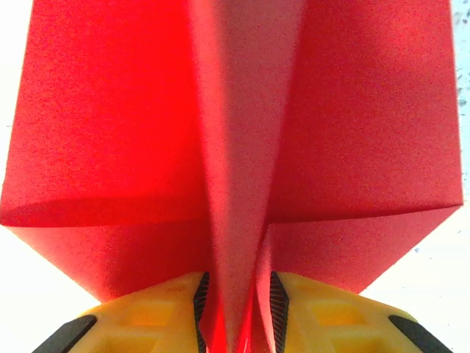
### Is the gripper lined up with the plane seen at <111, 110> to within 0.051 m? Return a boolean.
False

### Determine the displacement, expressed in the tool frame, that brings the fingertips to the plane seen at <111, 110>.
0.035 m to the left, 0.055 m up, 0.008 m forward

